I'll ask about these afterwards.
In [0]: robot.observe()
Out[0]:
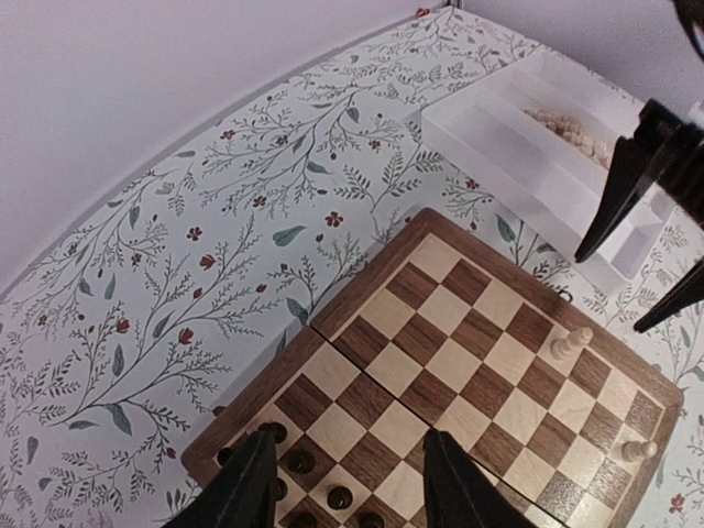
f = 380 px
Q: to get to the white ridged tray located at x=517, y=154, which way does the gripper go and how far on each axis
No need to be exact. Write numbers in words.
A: Right seven inches; up one inch; forward thirteen inches
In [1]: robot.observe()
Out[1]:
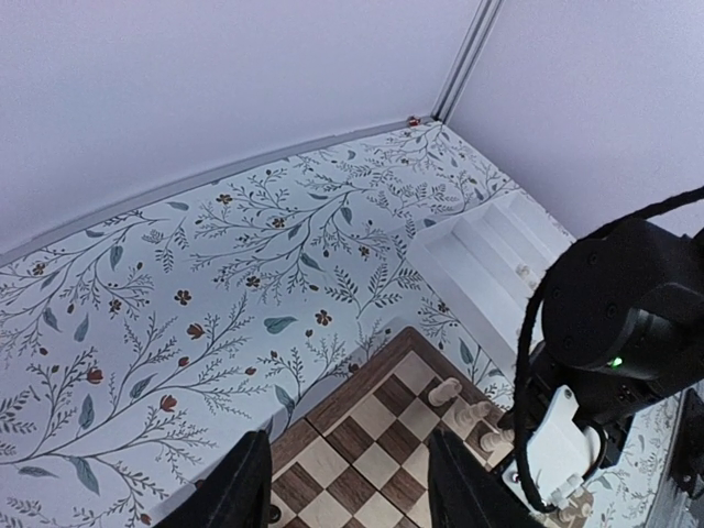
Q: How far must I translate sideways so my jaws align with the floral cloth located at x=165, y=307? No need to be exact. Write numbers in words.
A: Left seven inches
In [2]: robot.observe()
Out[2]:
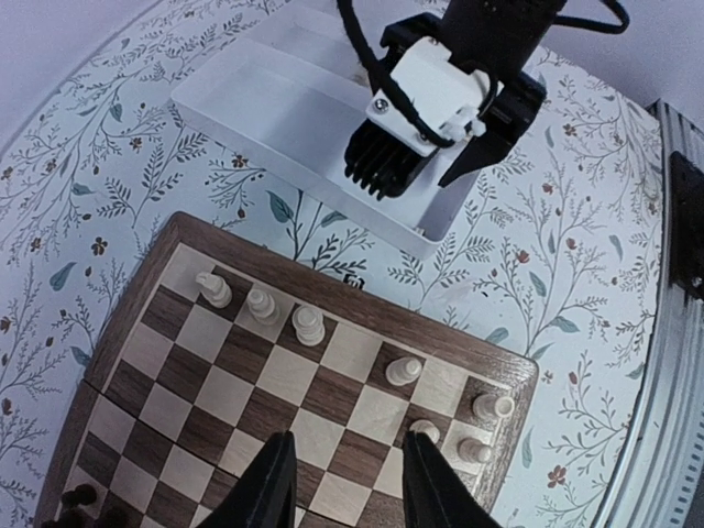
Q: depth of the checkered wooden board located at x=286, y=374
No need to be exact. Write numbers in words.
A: Nine inches
